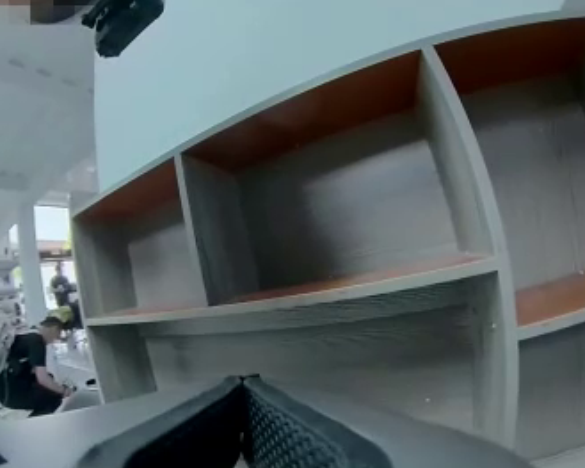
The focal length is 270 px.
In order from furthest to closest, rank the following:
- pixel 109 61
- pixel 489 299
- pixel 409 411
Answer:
1. pixel 109 61
2. pixel 409 411
3. pixel 489 299

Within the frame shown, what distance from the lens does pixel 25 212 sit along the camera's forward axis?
100.81 inches

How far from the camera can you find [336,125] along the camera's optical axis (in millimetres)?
361

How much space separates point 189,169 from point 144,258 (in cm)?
29.4

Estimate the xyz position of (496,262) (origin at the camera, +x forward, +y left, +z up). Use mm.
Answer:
(210, -178, -23)

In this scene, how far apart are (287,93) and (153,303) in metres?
0.48

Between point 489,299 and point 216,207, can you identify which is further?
point 216,207

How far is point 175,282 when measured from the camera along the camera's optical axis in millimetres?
488

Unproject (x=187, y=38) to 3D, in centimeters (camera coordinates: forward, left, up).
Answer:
(49.2, 21.7, 44.1)

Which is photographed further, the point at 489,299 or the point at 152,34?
the point at 152,34

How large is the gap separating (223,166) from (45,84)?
2.31 metres

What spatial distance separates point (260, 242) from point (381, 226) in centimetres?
18.4

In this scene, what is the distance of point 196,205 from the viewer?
0.33 m

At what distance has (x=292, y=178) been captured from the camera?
1.341ft

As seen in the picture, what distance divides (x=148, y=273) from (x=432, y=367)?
543 mm

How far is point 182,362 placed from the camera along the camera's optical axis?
0.48 metres

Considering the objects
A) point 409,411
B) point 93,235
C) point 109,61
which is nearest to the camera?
point 409,411

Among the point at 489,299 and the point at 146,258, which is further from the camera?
the point at 146,258

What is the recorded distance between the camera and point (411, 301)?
34.4 centimetres

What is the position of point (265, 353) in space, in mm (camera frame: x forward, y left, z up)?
(418, 40, -197)

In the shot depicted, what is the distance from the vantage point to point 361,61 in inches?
10.08

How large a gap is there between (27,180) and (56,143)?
3.180 feet

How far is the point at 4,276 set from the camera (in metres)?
2.29
